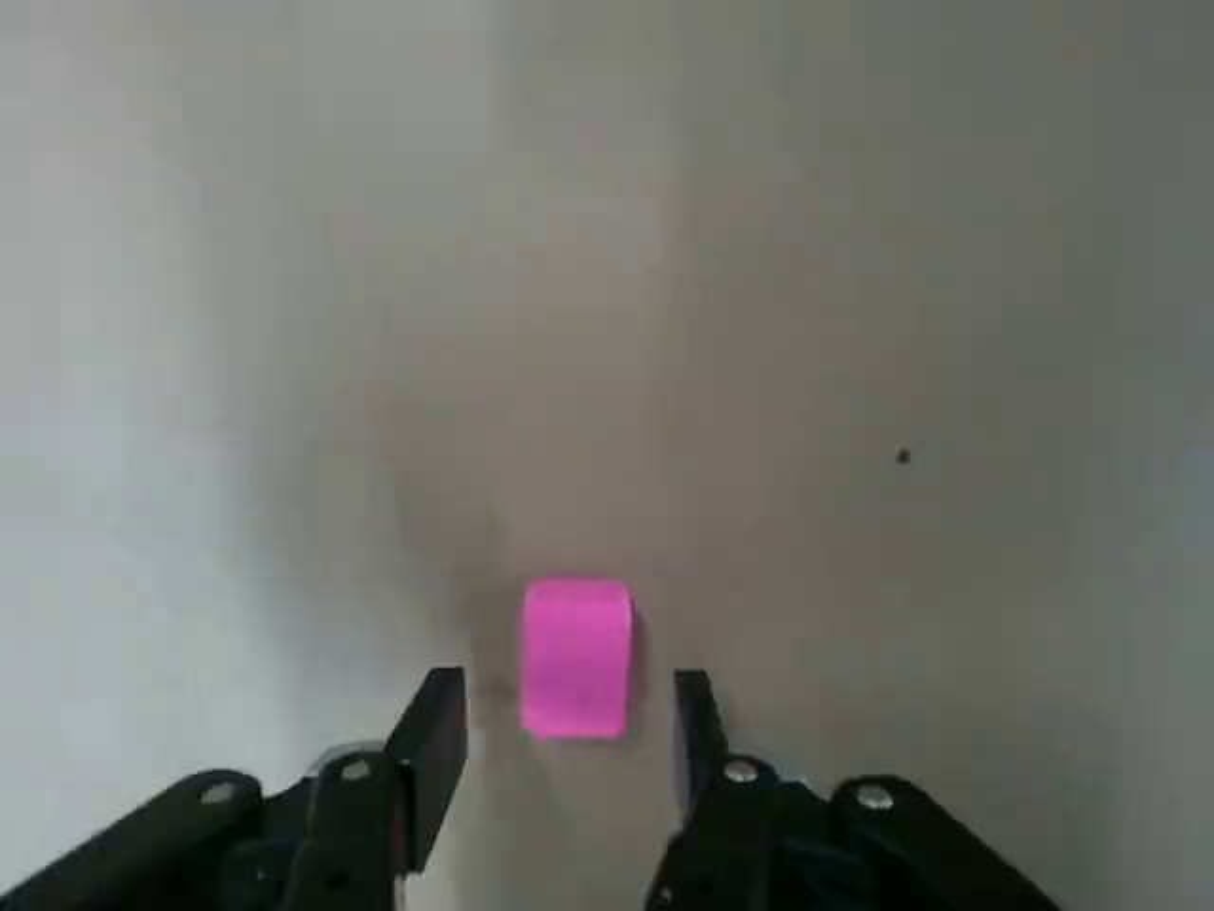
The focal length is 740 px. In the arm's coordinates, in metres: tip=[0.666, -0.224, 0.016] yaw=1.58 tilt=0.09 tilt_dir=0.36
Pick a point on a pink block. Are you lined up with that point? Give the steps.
Pink block: at (575, 617)
Spot straight below the gripper: (572, 694)
Offset right in the picture ~ 0.001 m
Offset up in the picture ~ 0.017 m
Picture right, in the arm's axes = (cos(yaw), sin(yaw)) = (cos(1.58), sin(1.58)) = (-0.009, 1.000)
Picture up, in the arm's axes = (-sin(yaw), cos(yaw)) = (-1.000, -0.009)
Move = offset right * picture right + offset up * picture up = 0.001 * (-0.009, 1.000) + 0.017 * (-1.000, -0.009) = (-0.017, 0.001) m
New position = tip + move = (0.666, -0.224) + (-0.017, 0.001) = (0.649, -0.223) m
Length of the move = sqrt((-0.017)**2 + 0.001**2) = 0.017 m
Lined up (within 0.02 m)? 0.017 < 0.02, so yes
